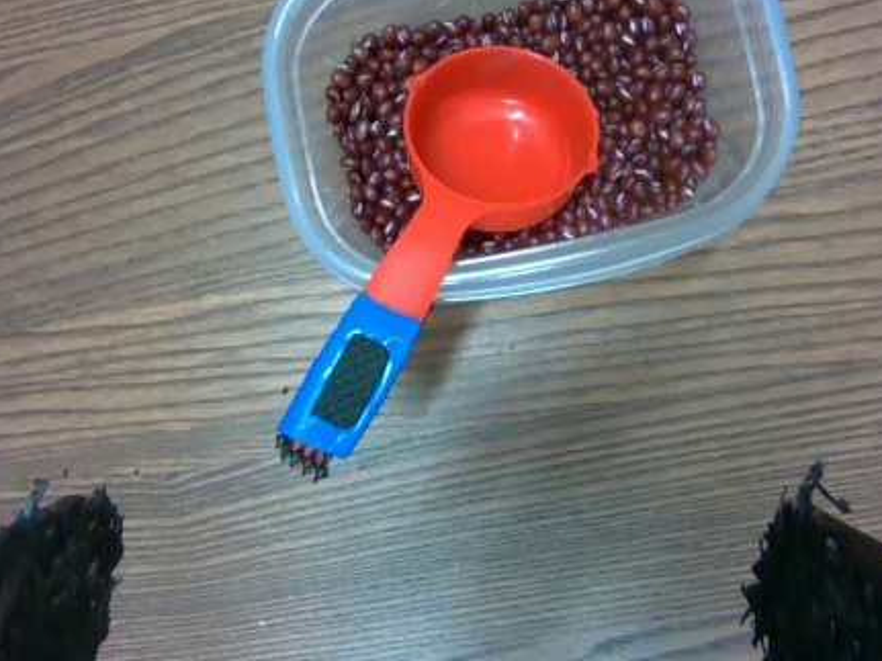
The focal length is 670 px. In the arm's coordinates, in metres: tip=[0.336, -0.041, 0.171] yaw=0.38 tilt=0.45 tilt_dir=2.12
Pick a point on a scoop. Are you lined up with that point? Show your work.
Scoop: pixel (500, 117)
Going straight down, the gripper lands at: (482, 382)
Error right in the image: about 0.007 m
Error up in the image: about 0.099 m
Image right, in the arm's axes = (cos(yaw), sin(yaw)) = (cos(0.38), sin(0.38)) = (0.929, 0.371)
Image up, in the arm's axes = (-sin(yaw), cos(yaw)) = (-0.371, 0.929)
Move = error right * image right + error up * image up = 0.007 * (0.929, 0.371) + 0.099 * (-0.371, 0.929) = (-0.030, 0.095) m
New position = tip + move = (0.336, -0.041) + (-0.030, 0.095) = (0.306, 0.054) m
Length of the move = sqrt((-0.030)^2 + 0.095^2) = 0.100 m
Lined up (within 0.02 m)? 0.100 >= 0.02, so no
